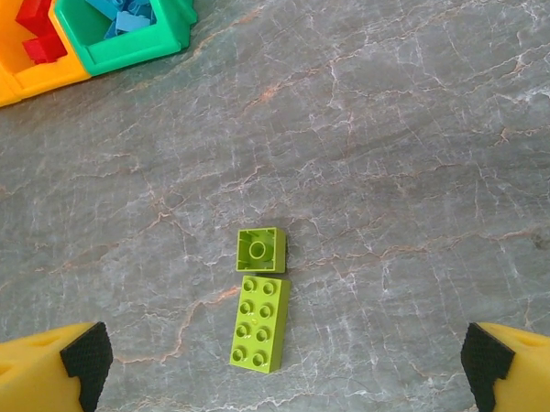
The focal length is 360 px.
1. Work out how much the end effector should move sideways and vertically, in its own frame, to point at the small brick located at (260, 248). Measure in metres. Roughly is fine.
0.02 metres to the left / 0.08 metres down
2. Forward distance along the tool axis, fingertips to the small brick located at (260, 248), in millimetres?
163 millimetres
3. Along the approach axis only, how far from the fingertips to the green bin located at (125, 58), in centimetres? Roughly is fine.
33 centimetres
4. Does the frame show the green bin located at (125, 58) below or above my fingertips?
above
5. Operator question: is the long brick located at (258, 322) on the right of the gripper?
no
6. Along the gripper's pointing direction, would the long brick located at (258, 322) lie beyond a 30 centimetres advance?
no
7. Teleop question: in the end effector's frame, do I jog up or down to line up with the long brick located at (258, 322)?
down
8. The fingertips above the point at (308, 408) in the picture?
yes
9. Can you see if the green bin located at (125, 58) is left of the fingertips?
yes
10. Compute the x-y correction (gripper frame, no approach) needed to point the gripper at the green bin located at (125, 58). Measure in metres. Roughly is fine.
0.17 metres to the left / 0.05 metres up
